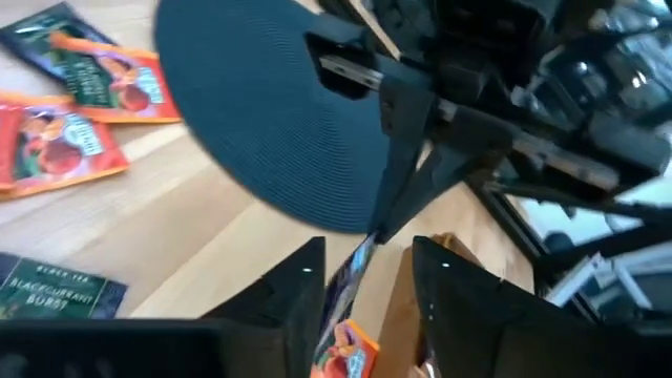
Is the dark packet at (24, 36) positioned less than 70 cm from the arm's fingertips? (yes/no) Answer: Yes
How do I get my jaws over to the orange-red packet at (118, 87)? Need all three directions. A rough figure will do. Answer: Left: 18 cm; up: 4 cm; forward: 17 cm
